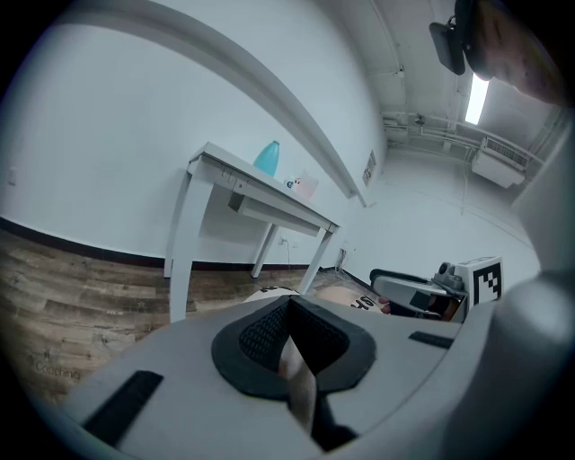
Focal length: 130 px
Operator: Between the spot at pixel [307, 122] and the table @ [260, 193], which is at greater depth?
A) the table @ [260, 193]
B) the spot at pixel [307, 122]
Robot: B
Operator: Between the spot at pixel [275, 212] and the spot at pixel [322, 244], which is at greater depth?
A) the spot at pixel [275, 212]
B) the spot at pixel [322, 244]
Robot: B
Operator: Between the spot at pixel [194, 218] and the spot at pixel [359, 189], which is at greater depth?
A) the spot at pixel [194, 218]
B) the spot at pixel [359, 189]
Robot: B
Operator: Between the spot at pixel [322, 205] and the spot at pixel [394, 140], which is at greater depth?
A) the spot at pixel [394, 140]
B) the spot at pixel [322, 205]
Robot: A
Operator: I'm wondering how far the table @ [260, 193] is from the spot at pixel [322, 244].
A) 0.29 metres
B) 0.57 metres
C) 2.17 metres
D) 1.11 metres
Robot: B
Operator: How much is the distance from the spot at pixel [275, 212] to the spot at pixel [359, 189]?
A) 3.82 metres
B) 1.99 metres
C) 7.33 metres
Robot: B
